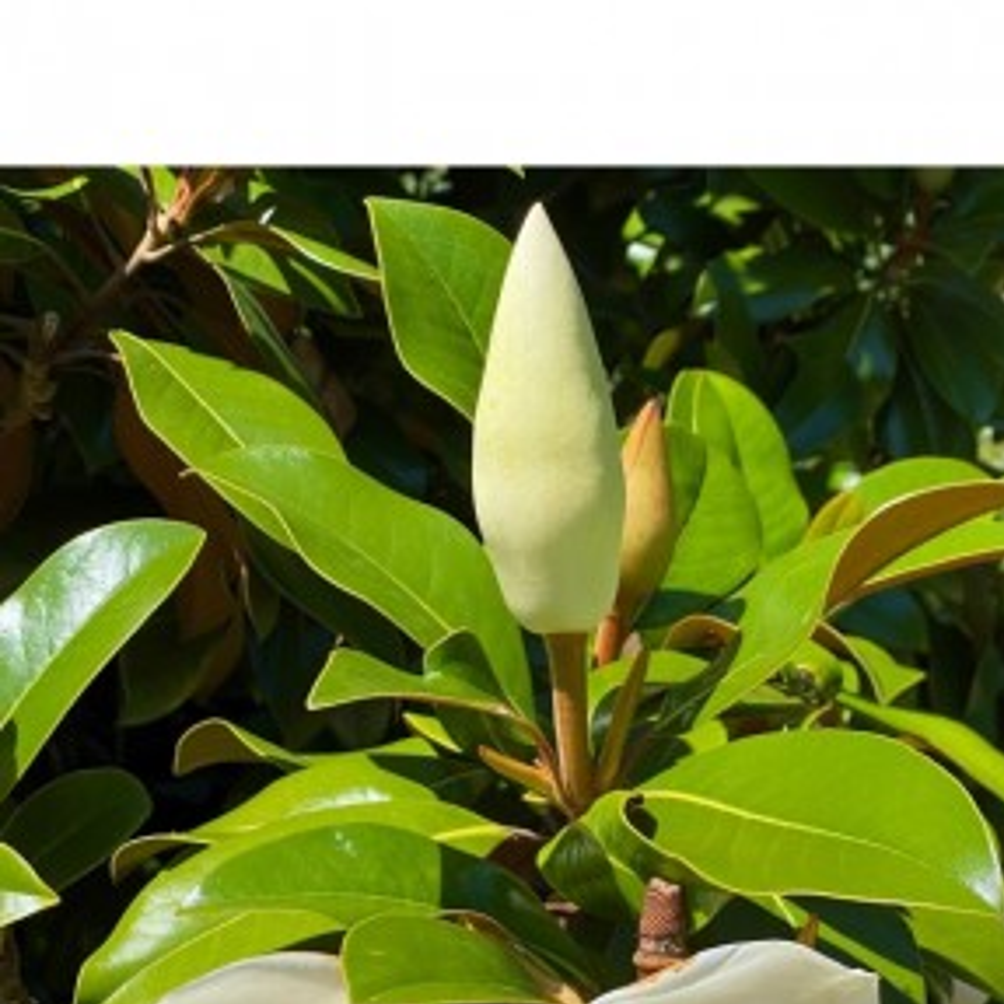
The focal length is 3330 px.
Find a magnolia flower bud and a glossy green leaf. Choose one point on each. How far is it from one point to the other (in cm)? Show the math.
Magnolia flower bud: pixel (547, 446), depth ≈ 80.1 cm
Glossy green leaf: pixel (292, 907), depth ≈ 80.1 cm
Gap across the image ≈ 12.7 cm
Depth gap = 80.1 − 80.1 = 0.0 cm
Distance = √(gap across the image² + depth gap²) = √(12.7² + 0.0²) = 12.7 cm
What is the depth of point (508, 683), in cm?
88.0
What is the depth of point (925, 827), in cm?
77.5
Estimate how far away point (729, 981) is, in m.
0.763
